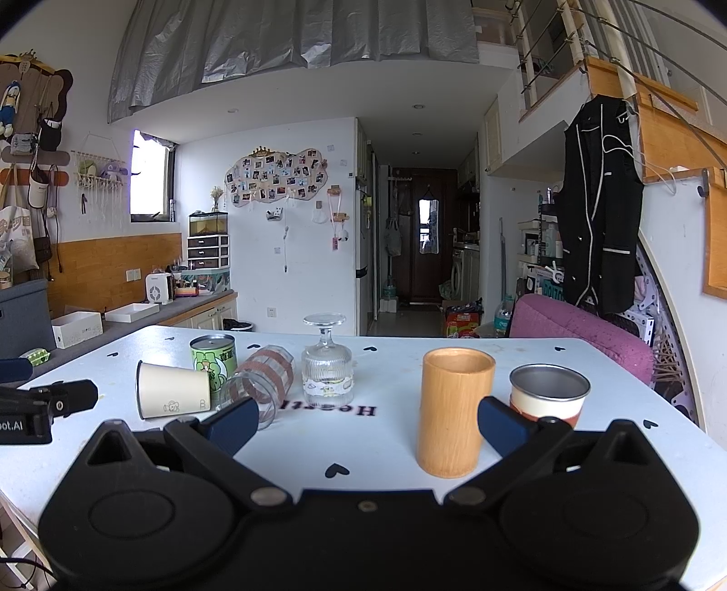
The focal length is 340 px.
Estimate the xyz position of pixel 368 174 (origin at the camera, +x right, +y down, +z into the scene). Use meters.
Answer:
(-0.026, -1.332, 3.003)

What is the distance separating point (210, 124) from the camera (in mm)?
2172

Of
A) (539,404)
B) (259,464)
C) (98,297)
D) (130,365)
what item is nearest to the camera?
(539,404)

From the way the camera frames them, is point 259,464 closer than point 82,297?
Yes

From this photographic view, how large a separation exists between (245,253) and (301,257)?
19.98 inches

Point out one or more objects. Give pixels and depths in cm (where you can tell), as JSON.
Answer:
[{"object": "cream cup", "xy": [175, 390], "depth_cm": 38.2}, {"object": "pink chair", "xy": [586, 331], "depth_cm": 75.5}, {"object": "wooden cup", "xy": [454, 409], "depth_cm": 28.6}, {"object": "orange band", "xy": [573, 420]}]

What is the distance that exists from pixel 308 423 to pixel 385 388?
0.490ft

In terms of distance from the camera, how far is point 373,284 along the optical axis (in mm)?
3590

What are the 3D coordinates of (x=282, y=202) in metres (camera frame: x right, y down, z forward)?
(-0.714, -0.920, 2.575)

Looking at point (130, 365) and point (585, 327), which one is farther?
point (585, 327)

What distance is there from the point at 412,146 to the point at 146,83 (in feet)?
8.618

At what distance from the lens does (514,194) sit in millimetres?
2269

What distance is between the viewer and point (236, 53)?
54.91 inches

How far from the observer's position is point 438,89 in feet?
5.798

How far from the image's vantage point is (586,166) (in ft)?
2.734

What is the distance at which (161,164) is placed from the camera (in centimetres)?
240.8

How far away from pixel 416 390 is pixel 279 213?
2434mm

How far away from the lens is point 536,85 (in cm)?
122.8
